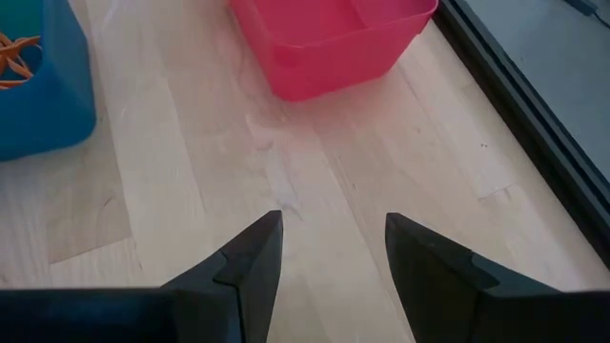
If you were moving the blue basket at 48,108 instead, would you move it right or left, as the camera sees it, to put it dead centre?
right
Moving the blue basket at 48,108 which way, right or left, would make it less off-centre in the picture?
right
